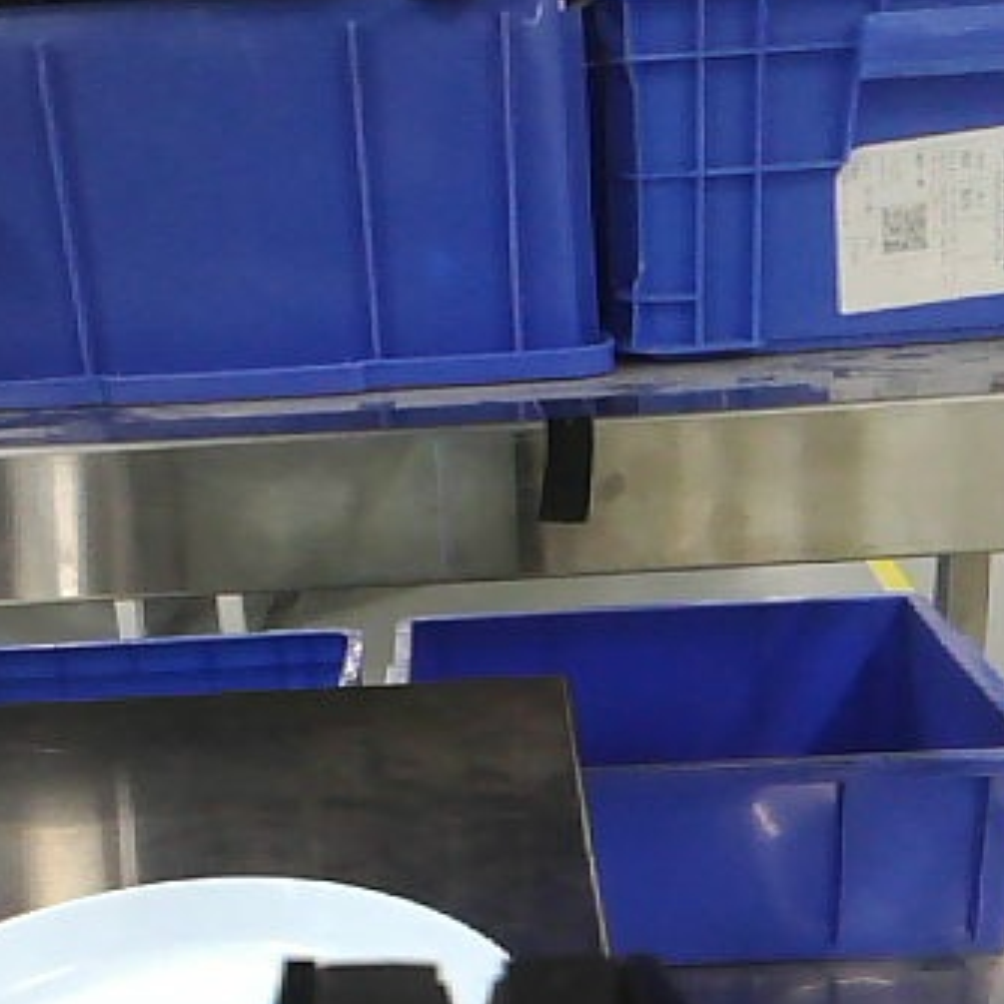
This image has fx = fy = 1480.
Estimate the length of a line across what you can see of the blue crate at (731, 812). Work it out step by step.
Physical size ≈ 29.8 cm
Opposite edges: (721, 606), (739, 959)
Size in the image = √((739 − 721)² + (959 − 606)²) = 353 px
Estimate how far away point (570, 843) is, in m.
0.453
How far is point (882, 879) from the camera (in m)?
1.107
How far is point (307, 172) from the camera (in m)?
0.665
